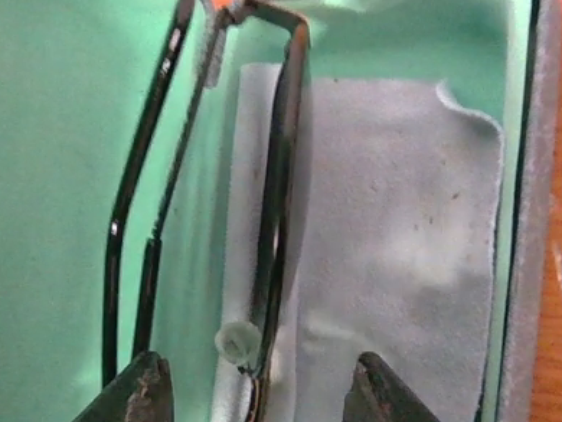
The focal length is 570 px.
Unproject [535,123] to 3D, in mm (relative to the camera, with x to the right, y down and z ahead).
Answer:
(38, -13, 85)

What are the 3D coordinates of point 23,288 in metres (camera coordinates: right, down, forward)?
(-0.047, 0.014, 0.102)

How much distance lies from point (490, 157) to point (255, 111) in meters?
0.049

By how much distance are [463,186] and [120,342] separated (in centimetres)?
7.8

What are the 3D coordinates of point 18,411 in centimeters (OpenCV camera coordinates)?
(-4.8, 3.7, 10.3)

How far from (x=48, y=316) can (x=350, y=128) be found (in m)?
0.071

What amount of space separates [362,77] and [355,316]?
0.159 ft

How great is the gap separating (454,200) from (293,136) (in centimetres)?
3.5

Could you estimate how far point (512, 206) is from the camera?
8.8 centimetres

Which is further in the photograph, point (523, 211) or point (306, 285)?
point (306, 285)

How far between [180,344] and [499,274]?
0.228 feet

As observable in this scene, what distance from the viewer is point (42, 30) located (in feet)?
0.323

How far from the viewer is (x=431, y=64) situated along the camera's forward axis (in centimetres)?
10.8

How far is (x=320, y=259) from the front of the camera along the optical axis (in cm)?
11.8

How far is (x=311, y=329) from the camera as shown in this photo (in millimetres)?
118

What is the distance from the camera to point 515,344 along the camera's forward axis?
8.6 cm

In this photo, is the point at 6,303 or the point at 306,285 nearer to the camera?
the point at 6,303

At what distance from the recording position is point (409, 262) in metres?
0.107

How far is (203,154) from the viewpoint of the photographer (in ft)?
0.403

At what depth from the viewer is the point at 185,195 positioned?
0.124 m

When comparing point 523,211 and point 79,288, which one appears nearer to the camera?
point 523,211
